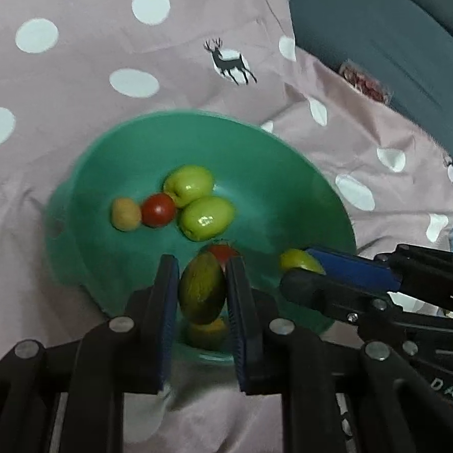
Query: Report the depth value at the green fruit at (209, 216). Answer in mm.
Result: It's about 255 millimeters away.
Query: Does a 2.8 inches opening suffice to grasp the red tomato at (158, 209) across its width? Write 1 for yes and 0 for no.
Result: 1
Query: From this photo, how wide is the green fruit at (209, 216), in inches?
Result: Maybe 1.8 inches.
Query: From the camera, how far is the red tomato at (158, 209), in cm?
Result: It's roughly 25.5 centimeters from the lens.
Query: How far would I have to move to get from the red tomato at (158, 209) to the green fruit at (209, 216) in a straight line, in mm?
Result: Roughly 42 millimeters.
